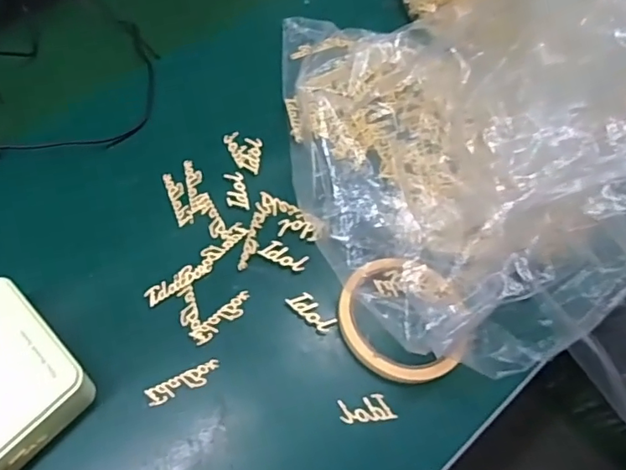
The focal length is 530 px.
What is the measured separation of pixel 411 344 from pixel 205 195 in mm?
205

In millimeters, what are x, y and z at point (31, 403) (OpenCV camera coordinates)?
(-175, 104, 315)

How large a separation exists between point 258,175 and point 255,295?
0.114 meters

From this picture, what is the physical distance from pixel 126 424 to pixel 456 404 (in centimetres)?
23.2

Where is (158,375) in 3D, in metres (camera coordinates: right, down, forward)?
(-0.115, 0.102, 0.386)

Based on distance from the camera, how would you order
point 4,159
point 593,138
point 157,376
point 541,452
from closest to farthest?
point 593,138, point 157,376, point 4,159, point 541,452

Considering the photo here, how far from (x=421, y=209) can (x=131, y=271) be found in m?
0.246

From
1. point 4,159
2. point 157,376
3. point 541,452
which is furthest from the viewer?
point 541,452

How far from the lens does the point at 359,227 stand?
40.5 cm

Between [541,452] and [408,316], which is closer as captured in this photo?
[408,316]

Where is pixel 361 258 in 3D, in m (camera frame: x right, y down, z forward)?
(0.034, 0.017, 0.410)

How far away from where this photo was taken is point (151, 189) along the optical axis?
0.458 meters

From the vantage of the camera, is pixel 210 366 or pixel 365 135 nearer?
pixel 210 366

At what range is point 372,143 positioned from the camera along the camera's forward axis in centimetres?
50.2

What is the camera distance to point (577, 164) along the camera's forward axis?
1.148 ft

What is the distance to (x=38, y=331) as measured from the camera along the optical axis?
0.338 metres

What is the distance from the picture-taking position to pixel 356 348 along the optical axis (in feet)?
1.345

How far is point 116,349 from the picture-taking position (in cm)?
39.0

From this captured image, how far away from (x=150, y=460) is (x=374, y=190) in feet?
0.825

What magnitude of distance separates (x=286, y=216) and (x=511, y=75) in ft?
0.736

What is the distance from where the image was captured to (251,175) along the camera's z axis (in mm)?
474

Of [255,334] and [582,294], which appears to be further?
[255,334]

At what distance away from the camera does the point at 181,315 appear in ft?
1.336
